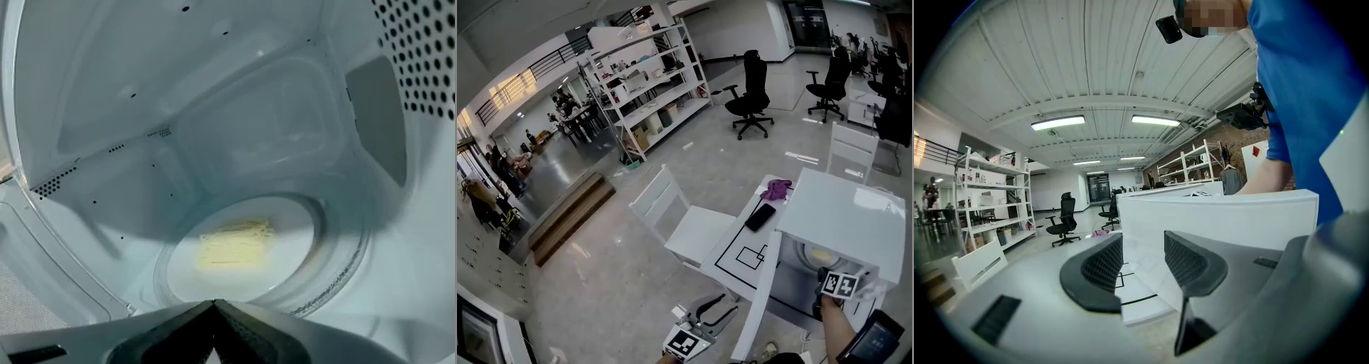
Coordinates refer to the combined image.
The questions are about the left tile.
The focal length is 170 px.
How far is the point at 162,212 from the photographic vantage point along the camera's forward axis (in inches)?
11.24

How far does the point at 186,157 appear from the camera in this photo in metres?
0.36

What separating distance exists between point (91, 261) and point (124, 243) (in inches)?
2.18

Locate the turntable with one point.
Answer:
(352, 259)

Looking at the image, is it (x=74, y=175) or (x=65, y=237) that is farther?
(x=74, y=175)

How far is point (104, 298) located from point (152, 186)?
19.4 centimetres

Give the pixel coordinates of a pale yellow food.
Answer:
(234, 244)

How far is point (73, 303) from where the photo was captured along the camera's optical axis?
11.6cm

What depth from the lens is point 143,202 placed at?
26.0 centimetres

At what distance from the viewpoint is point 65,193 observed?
0.520ft

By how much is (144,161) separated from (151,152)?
2.6 centimetres

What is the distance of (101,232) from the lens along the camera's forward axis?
184 mm

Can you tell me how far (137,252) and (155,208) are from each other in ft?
0.28

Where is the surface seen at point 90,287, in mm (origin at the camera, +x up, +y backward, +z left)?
(-122, -141, 170)

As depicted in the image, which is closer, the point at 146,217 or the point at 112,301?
the point at 112,301

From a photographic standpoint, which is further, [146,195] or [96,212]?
[146,195]

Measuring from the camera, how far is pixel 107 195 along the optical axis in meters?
0.21

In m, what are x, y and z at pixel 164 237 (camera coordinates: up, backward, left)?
(-0.094, -0.265, 0.108)

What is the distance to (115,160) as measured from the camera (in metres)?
0.24
